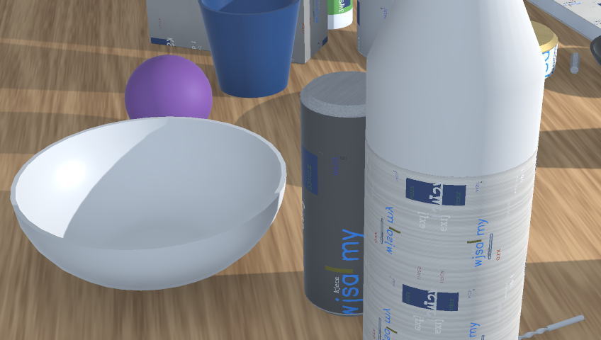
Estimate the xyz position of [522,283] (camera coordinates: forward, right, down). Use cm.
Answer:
(47.0, 10.3, 5.3)

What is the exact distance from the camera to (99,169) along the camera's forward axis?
26.84 inches

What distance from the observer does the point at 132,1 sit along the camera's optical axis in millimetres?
1078

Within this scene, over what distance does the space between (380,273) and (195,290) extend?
181mm

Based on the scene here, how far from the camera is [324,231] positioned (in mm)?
555

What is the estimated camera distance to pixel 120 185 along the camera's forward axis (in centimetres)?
68.5

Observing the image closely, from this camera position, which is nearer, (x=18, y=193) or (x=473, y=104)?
(x=473, y=104)

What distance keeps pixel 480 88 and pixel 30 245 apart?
36.5 centimetres

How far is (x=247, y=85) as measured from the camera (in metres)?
0.845

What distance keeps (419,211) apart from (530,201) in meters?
0.055

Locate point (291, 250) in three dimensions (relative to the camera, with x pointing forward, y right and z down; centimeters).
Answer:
(64.5, -0.6, 5.1)

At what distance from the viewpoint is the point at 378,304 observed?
47.0cm

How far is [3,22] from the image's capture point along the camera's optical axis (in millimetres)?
1028

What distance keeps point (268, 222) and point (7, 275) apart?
169mm

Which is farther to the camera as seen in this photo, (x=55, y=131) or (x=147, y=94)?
(x=55, y=131)

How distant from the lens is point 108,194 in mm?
679

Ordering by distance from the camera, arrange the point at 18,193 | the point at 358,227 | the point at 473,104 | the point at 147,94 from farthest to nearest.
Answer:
the point at 147,94
the point at 18,193
the point at 358,227
the point at 473,104
